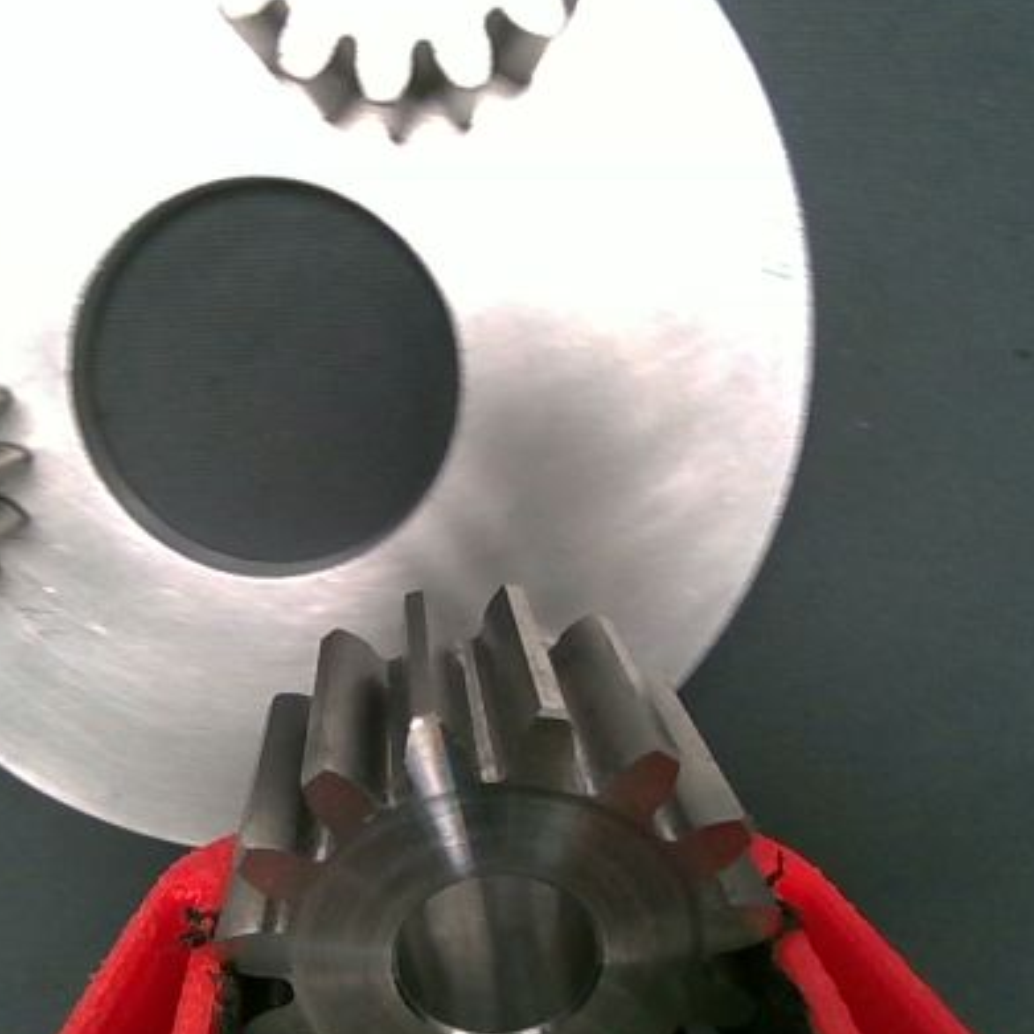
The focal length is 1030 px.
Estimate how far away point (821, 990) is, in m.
0.072
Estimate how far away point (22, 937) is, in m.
0.162
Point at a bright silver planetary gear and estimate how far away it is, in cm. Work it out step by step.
Position in the image: (495, 874)
Edges: (244, 814), (757, 943)
Span in pixels = √((757 − 244)² + (943 − 814)²) = 529 px
Physical span ≈ 4.0 cm
Distance from the camera = focal length × physical span / span in pixels = 1030 × 4.0 / 529 = 7.8 cm
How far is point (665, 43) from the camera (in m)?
0.113
